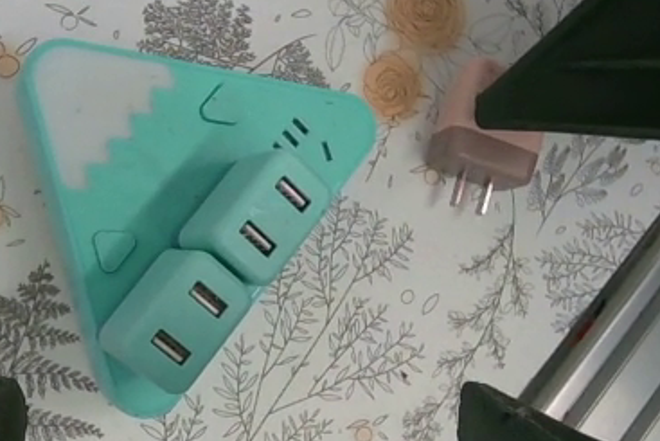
Input: If the photo were rotated a quarter turn counterclockwise, would the teal socket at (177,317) end up nearer the bottom or top?
Output: bottom
Input: Cropping away the upper part of the picture bit by bit, which of the plug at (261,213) or the teal socket is the last to remain?
Output: the teal socket
